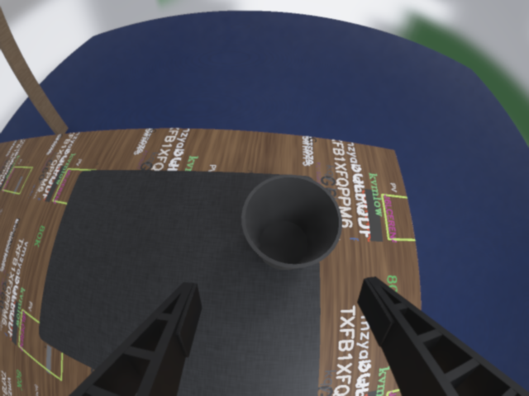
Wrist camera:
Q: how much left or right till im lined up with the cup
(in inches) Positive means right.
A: +1.0
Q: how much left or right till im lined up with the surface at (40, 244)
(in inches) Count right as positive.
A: -14.2
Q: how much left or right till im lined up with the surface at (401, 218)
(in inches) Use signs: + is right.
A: +7.2
